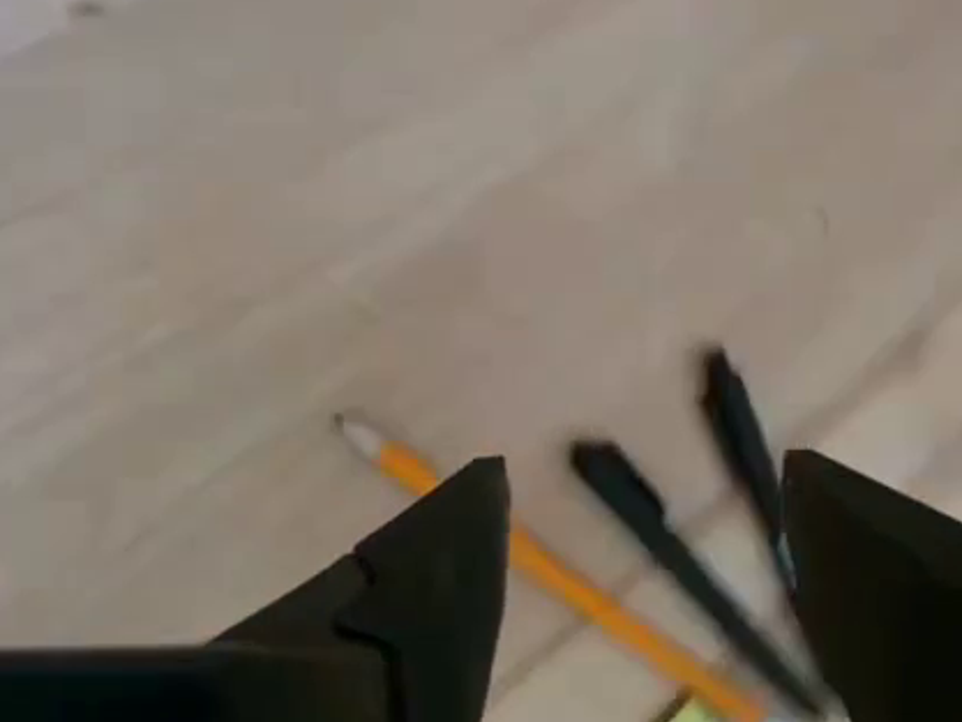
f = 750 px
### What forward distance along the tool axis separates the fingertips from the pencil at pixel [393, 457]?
About 6.8 cm

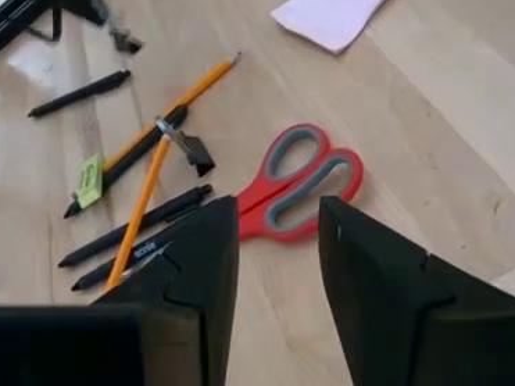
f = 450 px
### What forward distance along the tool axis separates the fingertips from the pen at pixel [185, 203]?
About 18.5 cm

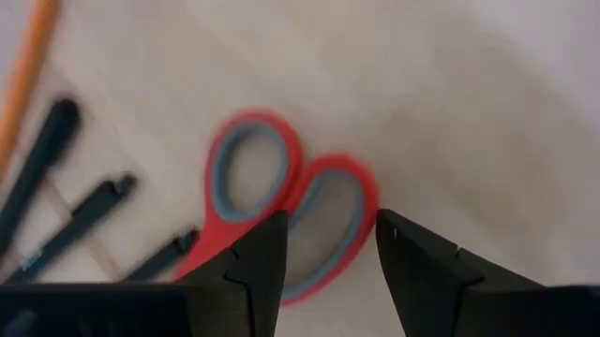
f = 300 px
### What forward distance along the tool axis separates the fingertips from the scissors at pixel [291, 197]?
About 1.3 cm

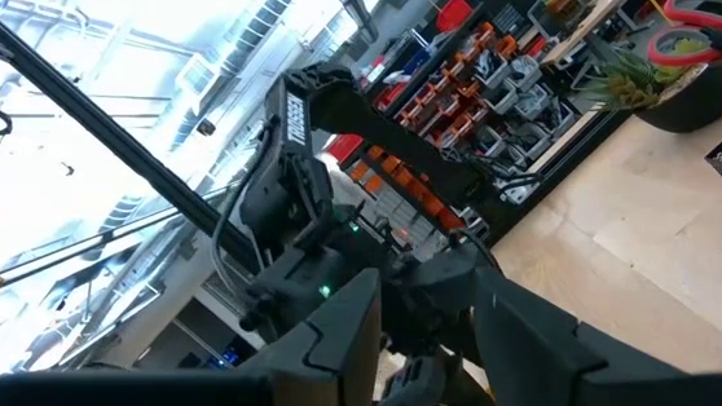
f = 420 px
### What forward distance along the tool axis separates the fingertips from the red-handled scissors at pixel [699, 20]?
About 27.5 cm

